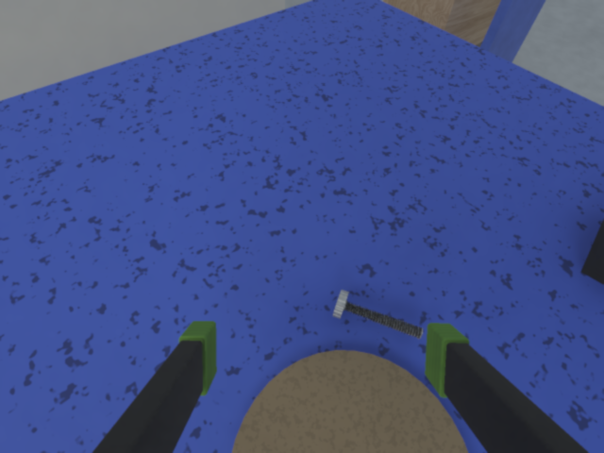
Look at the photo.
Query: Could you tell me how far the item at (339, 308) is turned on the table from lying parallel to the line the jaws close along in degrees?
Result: Roughly 21 degrees.
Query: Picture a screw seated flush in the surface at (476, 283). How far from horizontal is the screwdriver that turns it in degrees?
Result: Roughly 90 degrees.
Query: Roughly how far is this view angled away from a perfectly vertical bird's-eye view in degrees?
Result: Roughly 36 degrees.
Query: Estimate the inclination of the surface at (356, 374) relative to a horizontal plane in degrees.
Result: Roughly 0 degrees.
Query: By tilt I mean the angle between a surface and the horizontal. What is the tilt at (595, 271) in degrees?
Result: Roughly 90 degrees.
